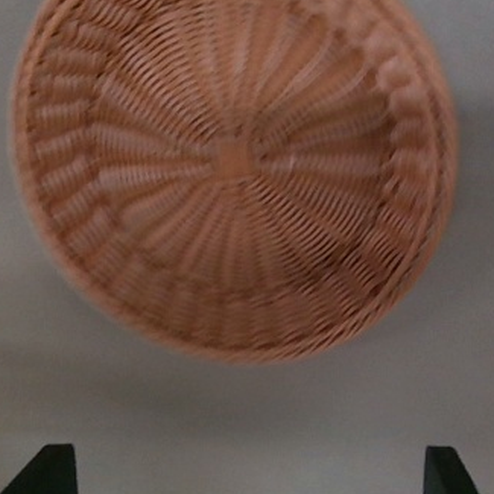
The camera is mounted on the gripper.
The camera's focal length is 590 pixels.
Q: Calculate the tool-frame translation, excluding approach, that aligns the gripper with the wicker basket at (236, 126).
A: left by 1.2 inches, up by 4.2 inches
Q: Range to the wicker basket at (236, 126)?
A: 16.3 inches
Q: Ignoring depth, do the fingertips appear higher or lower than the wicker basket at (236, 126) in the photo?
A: lower
